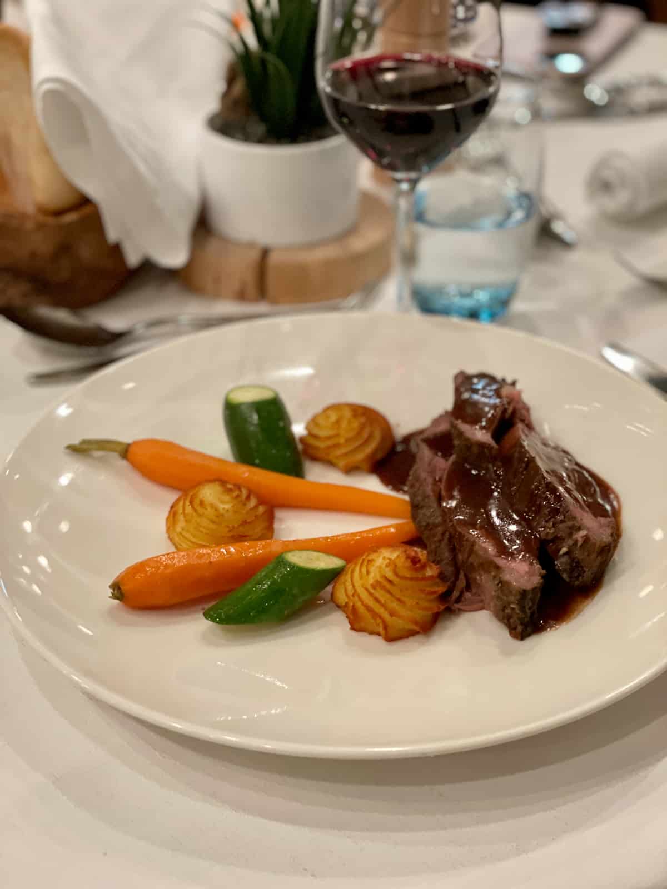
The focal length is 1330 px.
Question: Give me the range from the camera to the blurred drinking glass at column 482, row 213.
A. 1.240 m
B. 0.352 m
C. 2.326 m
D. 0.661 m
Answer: D

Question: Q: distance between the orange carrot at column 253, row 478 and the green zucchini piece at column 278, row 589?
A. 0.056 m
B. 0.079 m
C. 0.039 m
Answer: B

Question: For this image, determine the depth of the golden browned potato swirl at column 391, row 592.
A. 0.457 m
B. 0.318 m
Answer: A

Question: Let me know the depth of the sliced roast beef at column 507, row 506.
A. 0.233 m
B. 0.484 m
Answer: B

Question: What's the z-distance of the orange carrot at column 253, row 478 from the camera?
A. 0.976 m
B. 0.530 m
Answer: B

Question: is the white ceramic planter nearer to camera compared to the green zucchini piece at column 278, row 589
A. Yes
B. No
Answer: B

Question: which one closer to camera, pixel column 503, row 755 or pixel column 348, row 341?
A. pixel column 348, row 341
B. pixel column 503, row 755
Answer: B

